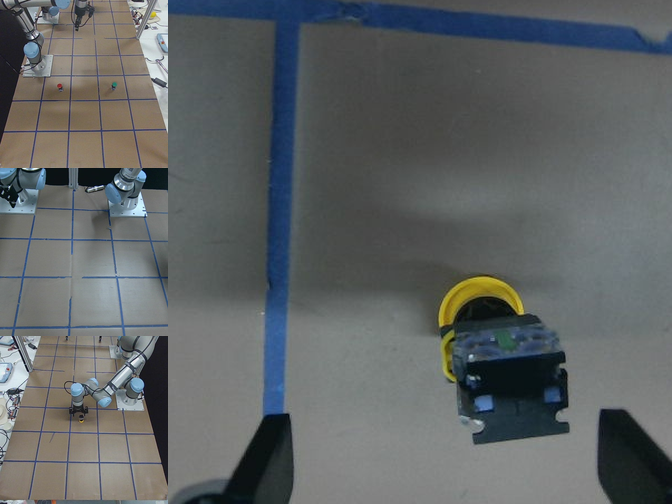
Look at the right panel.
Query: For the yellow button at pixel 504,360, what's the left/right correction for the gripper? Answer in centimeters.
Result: 2.1 to the right
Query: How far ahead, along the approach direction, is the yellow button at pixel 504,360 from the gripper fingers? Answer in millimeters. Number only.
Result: 11
